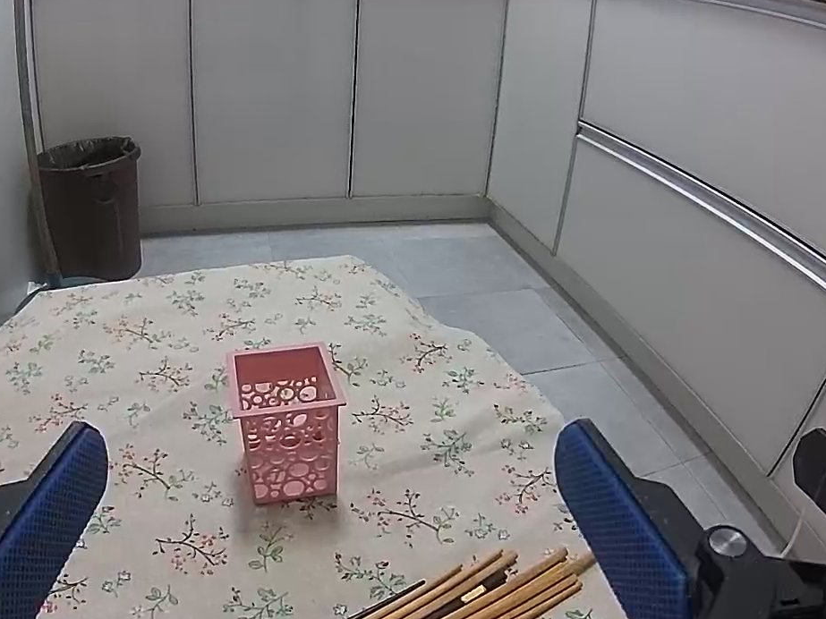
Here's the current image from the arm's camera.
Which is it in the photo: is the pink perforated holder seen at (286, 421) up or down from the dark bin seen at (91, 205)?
down
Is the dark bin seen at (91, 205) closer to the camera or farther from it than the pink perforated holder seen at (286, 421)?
farther
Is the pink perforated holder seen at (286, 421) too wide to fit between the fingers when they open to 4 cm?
Yes
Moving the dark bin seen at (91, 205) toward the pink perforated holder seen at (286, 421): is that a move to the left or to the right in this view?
right
